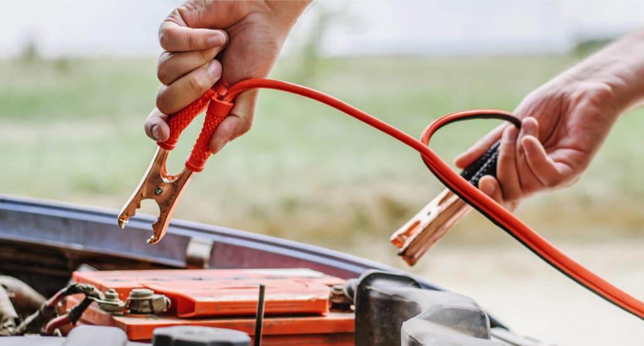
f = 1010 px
the car battery depth estimate	86.2 cm
the spot at (257,42) distance from viewpoint	85.1 cm
closer one (the spot at (416,248), the spot at (131,263))	The spot at (416,248)
the red rubber grip seen at (207,133) depth estimate	83.7 cm
sensor-to-red cable clamp seen at (193,163) distance	83.9 cm
the spot at (224,109) depth	83.4 cm
d(the car battery seen at (227,303), the red cable clamp seen at (193,163))	12.4 cm
